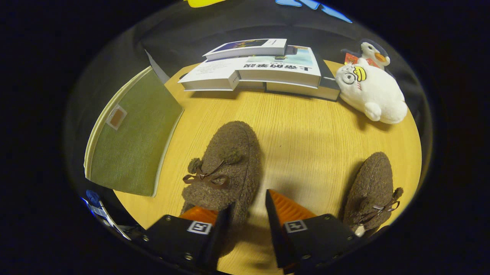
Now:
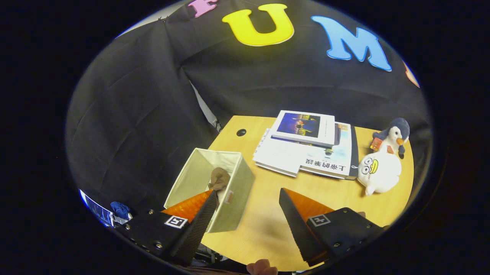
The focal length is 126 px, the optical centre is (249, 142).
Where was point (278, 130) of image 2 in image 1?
[213, 51]
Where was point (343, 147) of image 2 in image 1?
[303, 56]
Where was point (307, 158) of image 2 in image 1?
[247, 63]
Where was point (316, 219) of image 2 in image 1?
on the gripper
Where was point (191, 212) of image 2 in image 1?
on the gripper
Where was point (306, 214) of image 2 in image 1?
on the gripper
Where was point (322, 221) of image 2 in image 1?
on the gripper
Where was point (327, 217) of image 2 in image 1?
on the gripper
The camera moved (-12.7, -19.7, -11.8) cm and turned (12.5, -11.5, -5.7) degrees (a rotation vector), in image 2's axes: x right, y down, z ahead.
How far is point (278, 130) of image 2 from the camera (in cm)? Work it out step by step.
Match in image 1: (213, 51)
Lens distortion: too large to triangulate
Estimated depth ≈ 46.9 cm
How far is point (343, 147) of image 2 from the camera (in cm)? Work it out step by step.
Match in image 1: (303, 56)
Lens distortion: too large to triangulate
Estimated depth ≈ 34.7 cm
